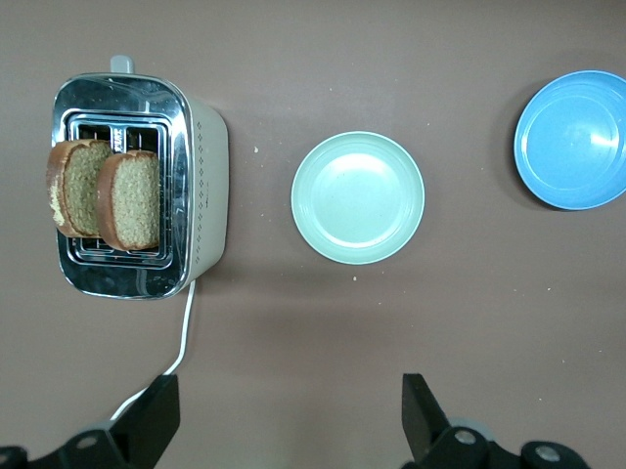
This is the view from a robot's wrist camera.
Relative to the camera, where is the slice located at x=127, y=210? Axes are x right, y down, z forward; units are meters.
(-0.195, -0.029, 0.390)

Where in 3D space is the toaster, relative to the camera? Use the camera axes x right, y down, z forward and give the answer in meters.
(-0.197, -0.137, 0.398)

